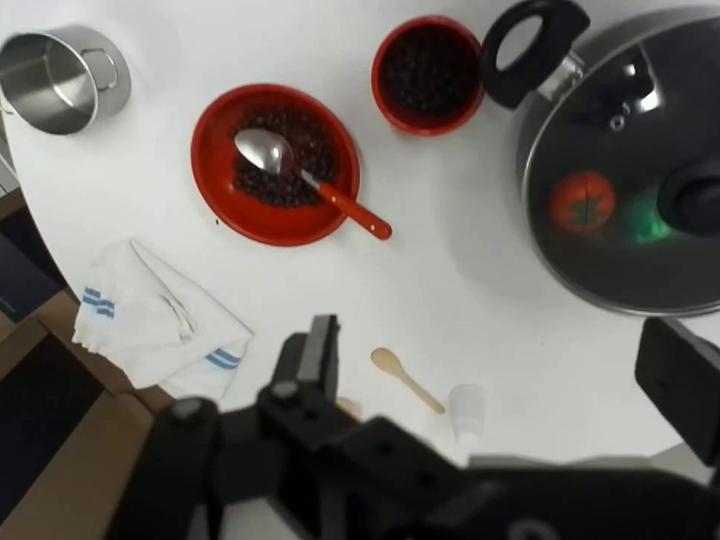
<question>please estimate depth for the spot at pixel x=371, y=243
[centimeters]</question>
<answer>approximately 60.6 centimeters</answer>
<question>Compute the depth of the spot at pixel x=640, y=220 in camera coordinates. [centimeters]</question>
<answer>approximately 52.3 centimeters</answer>
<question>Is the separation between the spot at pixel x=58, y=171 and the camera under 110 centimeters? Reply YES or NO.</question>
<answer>YES</answer>
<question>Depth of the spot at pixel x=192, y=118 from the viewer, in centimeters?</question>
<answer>approximately 57.0 centimeters</answer>
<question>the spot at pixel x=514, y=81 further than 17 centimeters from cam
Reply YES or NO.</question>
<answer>YES</answer>
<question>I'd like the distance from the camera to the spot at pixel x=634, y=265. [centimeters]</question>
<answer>approximately 54.0 centimeters</answer>
